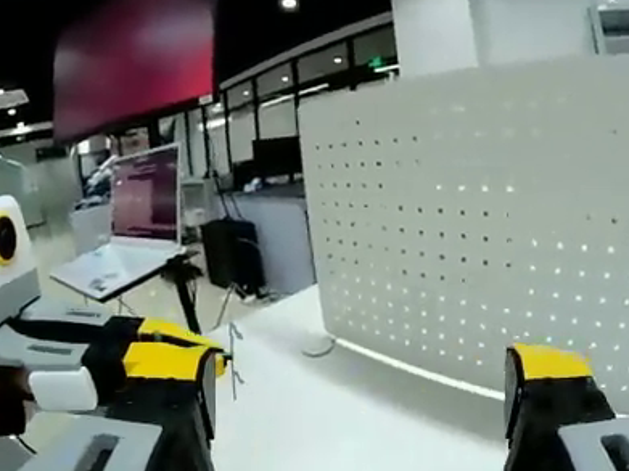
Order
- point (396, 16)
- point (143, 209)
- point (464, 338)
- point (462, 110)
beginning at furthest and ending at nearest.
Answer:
point (396, 16), point (143, 209), point (464, 338), point (462, 110)

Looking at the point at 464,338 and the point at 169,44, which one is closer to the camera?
the point at 464,338

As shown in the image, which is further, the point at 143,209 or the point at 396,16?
the point at 396,16

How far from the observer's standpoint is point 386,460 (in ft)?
0.956

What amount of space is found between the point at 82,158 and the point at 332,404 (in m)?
5.301

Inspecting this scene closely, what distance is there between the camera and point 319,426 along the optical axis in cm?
35.9

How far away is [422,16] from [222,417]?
2906 mm

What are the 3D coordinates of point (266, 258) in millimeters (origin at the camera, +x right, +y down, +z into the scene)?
(-380, 181, 2664)

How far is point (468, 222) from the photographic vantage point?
317 millimetres

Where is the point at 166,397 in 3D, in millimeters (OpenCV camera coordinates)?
(-43, 47, 83)

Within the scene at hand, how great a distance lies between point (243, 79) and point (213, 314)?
13.362 feet

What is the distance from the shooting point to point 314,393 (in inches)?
16.65

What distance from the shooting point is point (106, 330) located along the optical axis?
154mm

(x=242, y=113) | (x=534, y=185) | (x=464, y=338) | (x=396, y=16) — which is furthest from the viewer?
(x=242, y=113)

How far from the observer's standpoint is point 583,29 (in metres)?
1.556

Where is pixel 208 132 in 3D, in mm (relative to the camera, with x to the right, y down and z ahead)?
(-1889, -1731, 5542)

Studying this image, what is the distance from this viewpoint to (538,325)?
0.929 feet

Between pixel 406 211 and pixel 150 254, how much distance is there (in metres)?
0.627

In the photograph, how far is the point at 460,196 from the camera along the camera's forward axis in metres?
0.316

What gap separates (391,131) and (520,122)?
147mm

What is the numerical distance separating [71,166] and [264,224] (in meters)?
3.756

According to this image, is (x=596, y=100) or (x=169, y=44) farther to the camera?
(x=169, y=44)

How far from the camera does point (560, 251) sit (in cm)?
25.0
